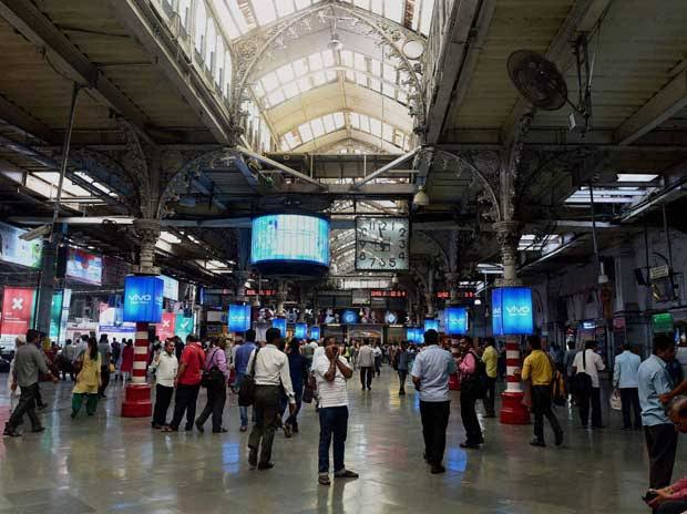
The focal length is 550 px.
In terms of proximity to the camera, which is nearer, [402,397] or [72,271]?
[402,397]

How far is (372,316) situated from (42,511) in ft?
162

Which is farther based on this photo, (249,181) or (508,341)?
(249,181)

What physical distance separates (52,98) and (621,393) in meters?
12.4

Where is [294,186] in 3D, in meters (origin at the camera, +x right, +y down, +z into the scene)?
(-1.42, -2.02, 15.70)

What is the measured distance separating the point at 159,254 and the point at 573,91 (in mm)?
20584

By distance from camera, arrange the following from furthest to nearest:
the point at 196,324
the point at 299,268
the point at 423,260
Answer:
the point at 196,324 > the point at 423,260 > the point at 299,268

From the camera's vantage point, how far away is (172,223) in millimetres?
16625

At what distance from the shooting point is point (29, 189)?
16094 millimetres

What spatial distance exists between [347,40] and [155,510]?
39.3 feet

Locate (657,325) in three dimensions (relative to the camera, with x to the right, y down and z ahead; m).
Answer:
(10.40, 2.26, 18.08)

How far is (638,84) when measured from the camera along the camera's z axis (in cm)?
963

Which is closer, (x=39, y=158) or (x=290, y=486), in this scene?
(x=290, y=486)

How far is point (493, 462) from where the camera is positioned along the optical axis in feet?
24.2

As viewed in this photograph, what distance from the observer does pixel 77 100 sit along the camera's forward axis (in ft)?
34.2

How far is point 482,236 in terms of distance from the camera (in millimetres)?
19219

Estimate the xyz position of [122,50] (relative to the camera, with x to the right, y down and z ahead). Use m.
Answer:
(-3.54, -3.31, 8.76)

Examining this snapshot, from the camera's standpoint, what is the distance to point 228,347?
782 inches

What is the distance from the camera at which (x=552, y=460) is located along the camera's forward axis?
25.1 ft

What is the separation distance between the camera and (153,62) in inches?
344

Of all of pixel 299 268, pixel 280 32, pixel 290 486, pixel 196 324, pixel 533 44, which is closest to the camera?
pixel 290 486

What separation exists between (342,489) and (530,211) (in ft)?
33.5

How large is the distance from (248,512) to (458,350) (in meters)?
17.0
